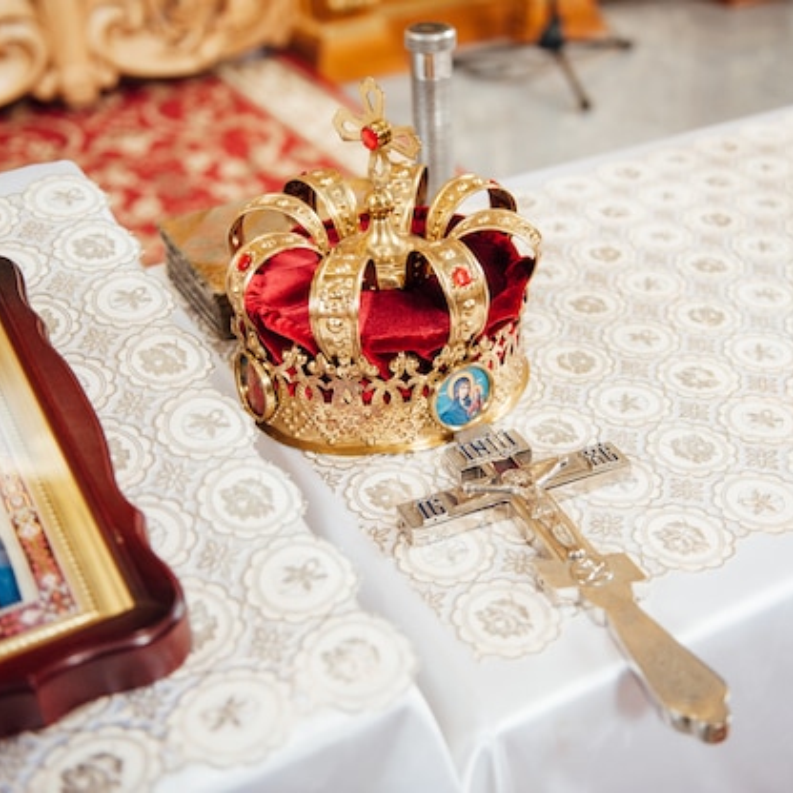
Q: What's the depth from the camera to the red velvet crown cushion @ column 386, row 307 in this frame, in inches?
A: roughly 44.2 inches
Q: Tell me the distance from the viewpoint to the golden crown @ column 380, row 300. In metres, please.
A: roughly 1.131 metres
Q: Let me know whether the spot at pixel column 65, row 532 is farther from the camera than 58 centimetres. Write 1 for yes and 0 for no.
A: 1
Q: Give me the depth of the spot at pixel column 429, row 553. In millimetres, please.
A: roughly 1038 millimetres
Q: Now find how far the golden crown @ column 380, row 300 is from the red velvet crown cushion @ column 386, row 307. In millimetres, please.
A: roughly 12 millimetres
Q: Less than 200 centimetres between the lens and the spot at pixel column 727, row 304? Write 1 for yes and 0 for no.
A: 1
